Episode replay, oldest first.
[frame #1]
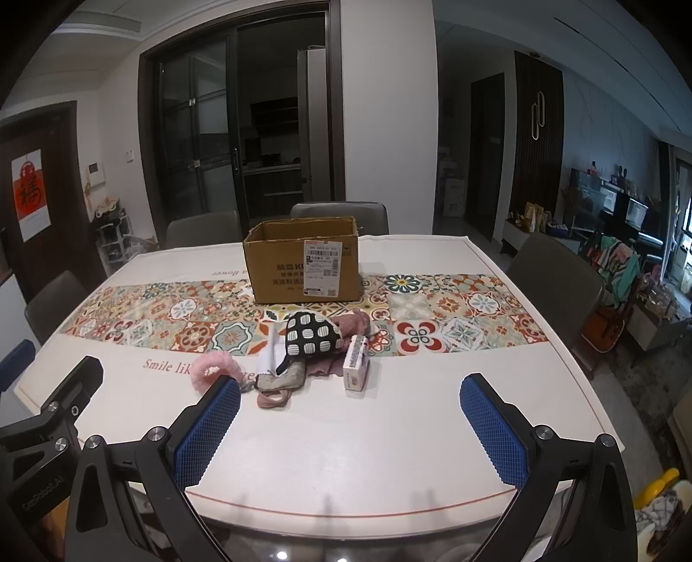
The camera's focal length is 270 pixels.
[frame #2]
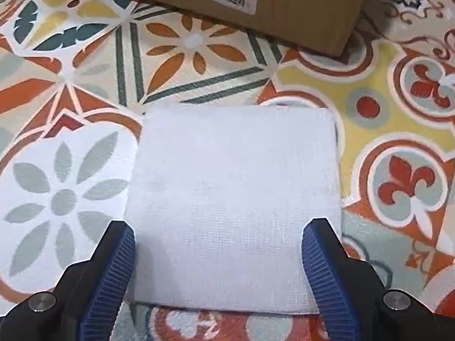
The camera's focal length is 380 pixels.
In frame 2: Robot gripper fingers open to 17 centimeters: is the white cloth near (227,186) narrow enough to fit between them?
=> yes
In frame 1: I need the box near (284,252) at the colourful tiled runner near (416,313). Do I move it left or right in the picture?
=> right
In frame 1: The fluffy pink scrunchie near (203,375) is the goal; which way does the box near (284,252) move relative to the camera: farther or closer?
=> closer
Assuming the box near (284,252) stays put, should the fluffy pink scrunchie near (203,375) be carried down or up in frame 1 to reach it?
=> up
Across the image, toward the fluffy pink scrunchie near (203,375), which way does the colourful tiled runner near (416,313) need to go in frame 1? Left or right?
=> left
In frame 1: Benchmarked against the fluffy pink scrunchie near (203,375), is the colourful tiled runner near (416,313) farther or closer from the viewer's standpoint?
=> farther
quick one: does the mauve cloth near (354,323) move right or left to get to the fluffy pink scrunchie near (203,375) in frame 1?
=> left
